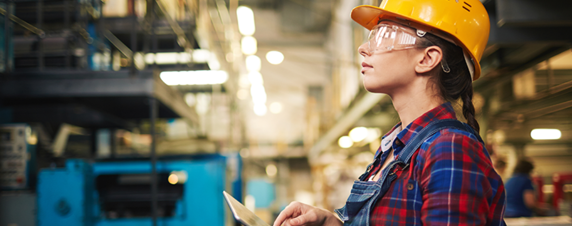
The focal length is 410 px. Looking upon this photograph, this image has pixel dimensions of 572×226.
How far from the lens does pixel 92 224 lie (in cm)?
388

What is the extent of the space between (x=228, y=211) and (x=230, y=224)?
544mm

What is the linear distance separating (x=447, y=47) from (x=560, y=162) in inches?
654

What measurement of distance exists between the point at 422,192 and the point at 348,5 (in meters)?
14.2

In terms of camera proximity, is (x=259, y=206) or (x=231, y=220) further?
(x=259, y=206)

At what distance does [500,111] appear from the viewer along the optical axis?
373 inches

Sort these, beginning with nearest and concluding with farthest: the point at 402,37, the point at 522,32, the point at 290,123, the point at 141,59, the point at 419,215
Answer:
1. the point at 419,215
2. the point at 402,37
3. the point at 522,32
4. the point at 141,59
5. the point at 290,123

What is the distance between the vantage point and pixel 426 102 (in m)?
1.52

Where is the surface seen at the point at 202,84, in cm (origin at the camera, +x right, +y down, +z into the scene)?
(-168, -56, 817)

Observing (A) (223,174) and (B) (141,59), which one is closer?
(A) (223,174)

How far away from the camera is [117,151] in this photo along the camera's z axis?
7.99 m

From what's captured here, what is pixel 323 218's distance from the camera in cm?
165

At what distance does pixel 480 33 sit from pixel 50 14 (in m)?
4.82

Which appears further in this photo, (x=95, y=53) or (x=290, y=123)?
(x=290, y=123)

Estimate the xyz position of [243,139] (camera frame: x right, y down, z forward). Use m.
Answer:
(-1.44, 0.89, 13.64)

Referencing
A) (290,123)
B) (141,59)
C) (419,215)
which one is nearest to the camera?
(419,215)

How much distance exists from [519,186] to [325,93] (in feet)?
60.8

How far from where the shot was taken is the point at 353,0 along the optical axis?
45.4 feet

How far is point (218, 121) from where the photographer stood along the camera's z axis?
14093 millimetres

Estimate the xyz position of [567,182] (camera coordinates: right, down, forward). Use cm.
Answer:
(672, 165, 972)

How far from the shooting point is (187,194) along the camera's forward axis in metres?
4.11

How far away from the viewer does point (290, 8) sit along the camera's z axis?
54.1ft

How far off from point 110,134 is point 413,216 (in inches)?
253
